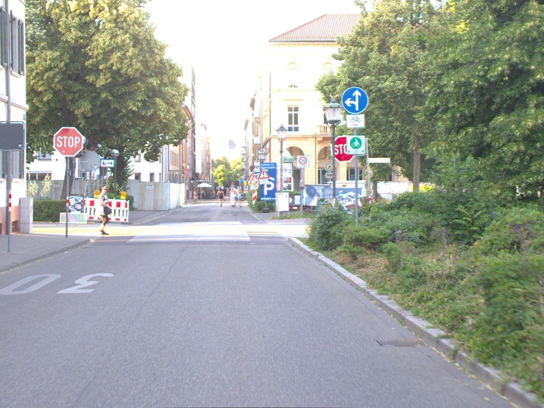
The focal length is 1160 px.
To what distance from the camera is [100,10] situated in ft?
173

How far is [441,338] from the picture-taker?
11.8 metres

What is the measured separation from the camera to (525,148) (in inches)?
945

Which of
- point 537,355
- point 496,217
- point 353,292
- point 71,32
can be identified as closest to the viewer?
point 537,355

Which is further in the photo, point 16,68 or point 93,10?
point 93,10

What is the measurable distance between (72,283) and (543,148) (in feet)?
33.5

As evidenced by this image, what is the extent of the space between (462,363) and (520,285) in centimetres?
102

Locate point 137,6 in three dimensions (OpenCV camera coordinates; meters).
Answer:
(-6.31, -9.24, 54.63)

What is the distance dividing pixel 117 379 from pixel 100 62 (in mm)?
43386

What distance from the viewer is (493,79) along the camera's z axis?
25.2m

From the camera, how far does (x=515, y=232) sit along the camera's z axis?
19.5 metres

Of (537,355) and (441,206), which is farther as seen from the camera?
(441,206)

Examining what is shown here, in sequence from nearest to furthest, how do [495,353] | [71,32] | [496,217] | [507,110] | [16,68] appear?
[495,353], [496,217], [507,110], [16,68], [71,32]

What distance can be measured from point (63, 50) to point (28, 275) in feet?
123

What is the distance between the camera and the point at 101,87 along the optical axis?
177 feet

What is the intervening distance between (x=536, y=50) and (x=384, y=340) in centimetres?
1433

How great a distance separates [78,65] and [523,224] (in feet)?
121

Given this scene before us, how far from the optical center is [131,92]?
5320 centimetres

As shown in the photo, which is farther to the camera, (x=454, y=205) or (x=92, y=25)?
(x=92, y=25)

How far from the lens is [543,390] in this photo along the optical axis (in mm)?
8310

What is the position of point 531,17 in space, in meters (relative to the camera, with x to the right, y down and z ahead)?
(5.80, -4.15, 26.15)

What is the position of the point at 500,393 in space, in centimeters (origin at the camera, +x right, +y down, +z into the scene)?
(177, 146, 906)

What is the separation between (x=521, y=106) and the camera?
25710 mm
